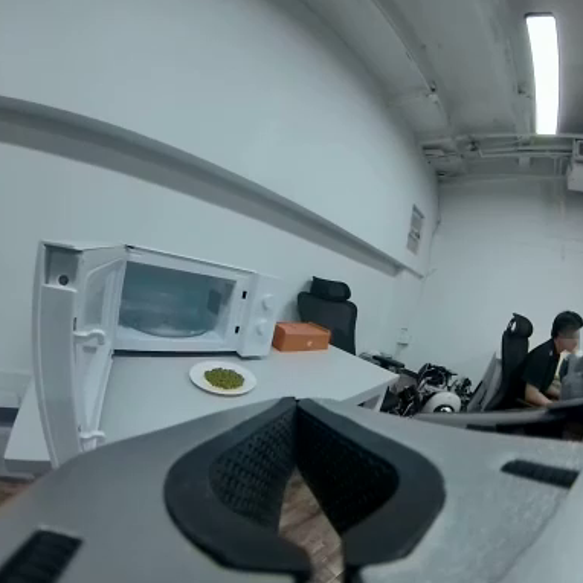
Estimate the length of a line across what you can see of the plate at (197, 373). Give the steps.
Real span ≈ 15.4 cm
Opposite edges: (189, 372), (256, 383)
Span in pixels = √((256 − 189)² + (383 − 372)²) = 68 px
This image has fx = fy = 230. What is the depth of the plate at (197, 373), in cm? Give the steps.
Depth = focal length × real span ÷ span in pixels = 230 × 15.4 ÷ 68 = 52.1 cm
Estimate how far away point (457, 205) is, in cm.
292.2
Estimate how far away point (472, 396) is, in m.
2.032
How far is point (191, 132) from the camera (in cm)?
90.6
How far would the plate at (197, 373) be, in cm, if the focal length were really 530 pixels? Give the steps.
Depth = focal length × real span ÷ span in pixels = 530 × 15.4 ÷ 68 = 120.0 cm
